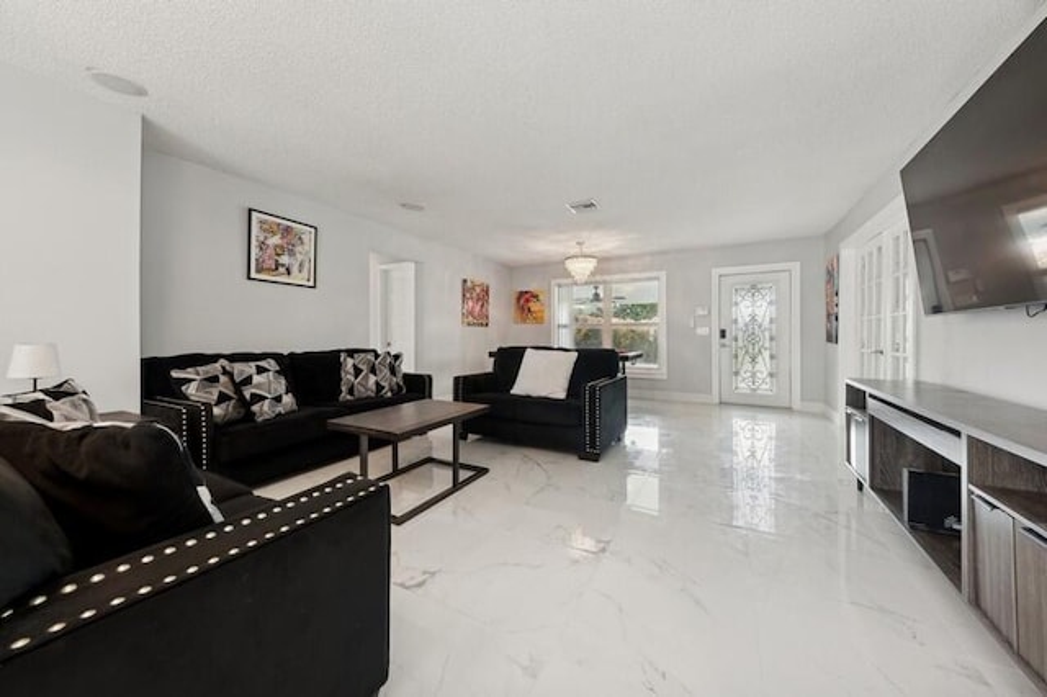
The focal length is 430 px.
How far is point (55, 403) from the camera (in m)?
1.533
